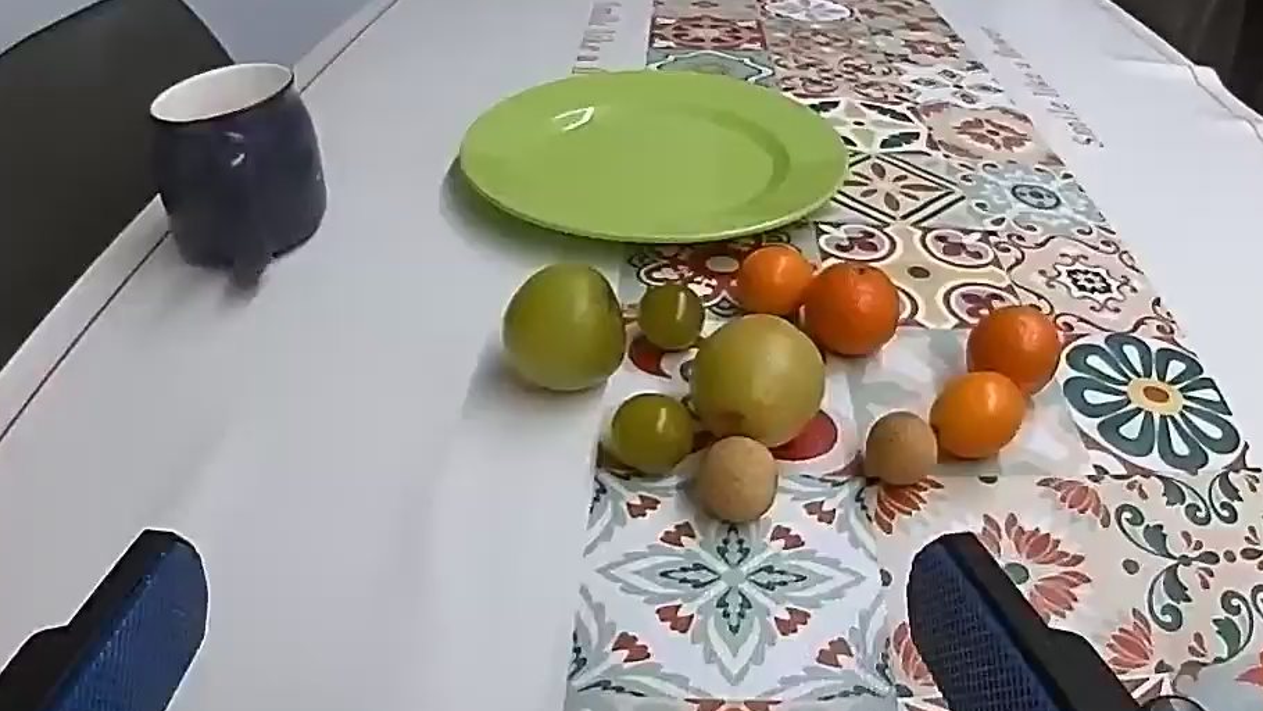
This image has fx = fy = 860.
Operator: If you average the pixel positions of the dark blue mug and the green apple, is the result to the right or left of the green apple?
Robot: Left
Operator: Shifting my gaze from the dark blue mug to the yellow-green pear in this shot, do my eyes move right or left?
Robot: Right
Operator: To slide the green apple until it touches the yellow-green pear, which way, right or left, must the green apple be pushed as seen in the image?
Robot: Right
